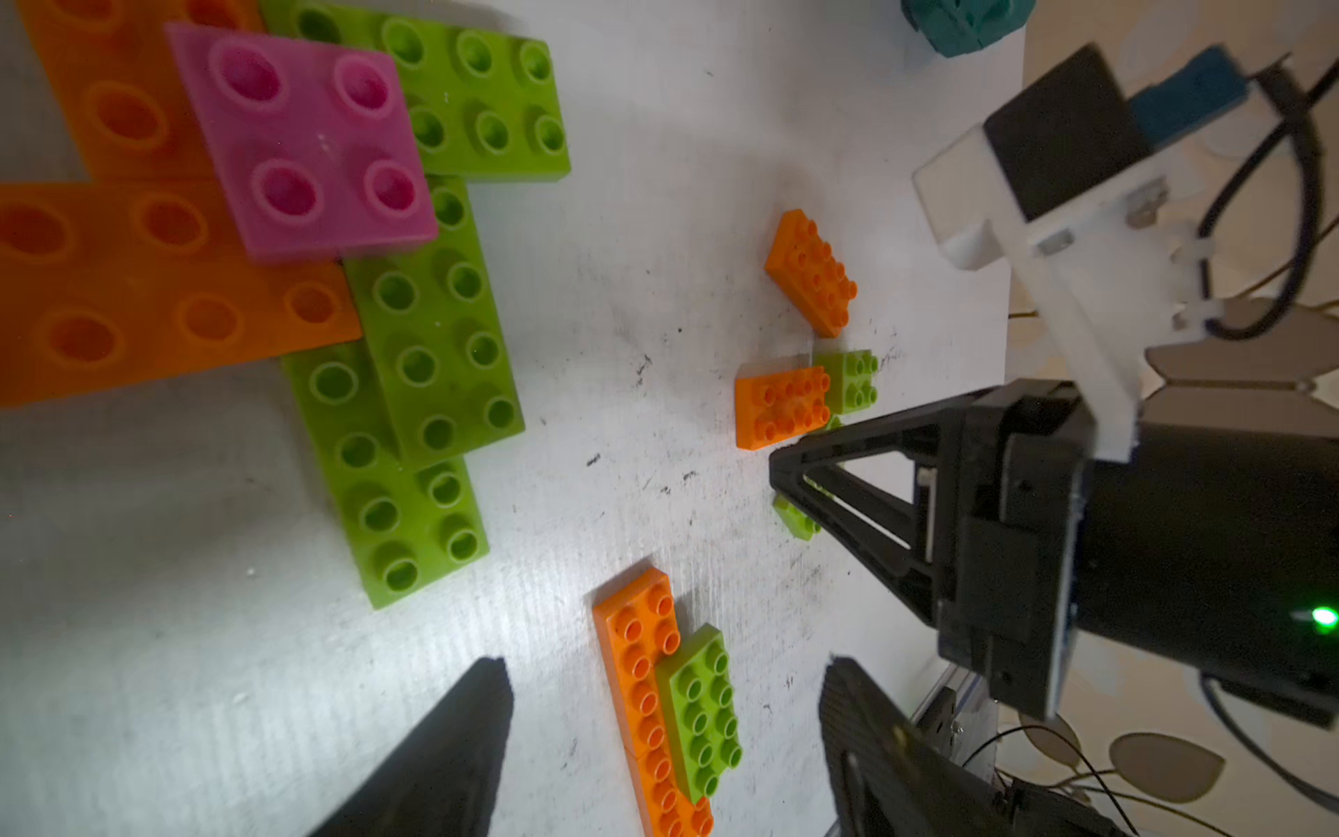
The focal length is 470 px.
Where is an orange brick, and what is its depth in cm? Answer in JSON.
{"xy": [806, 271], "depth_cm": 22.9}
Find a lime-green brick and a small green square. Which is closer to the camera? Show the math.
Lime-green brick: pixel (476, 79), depth: about 11.2 cm
Small green square: pixel (694, 687), depth: about 18.9 cm
Depths: 11.2 < 18.9
Closer to the camera: lime-green brick
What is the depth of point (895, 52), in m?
0.289
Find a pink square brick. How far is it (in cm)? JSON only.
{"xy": [300, 106], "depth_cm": 7.8}
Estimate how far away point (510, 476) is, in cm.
15.1
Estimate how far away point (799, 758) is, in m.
0.290
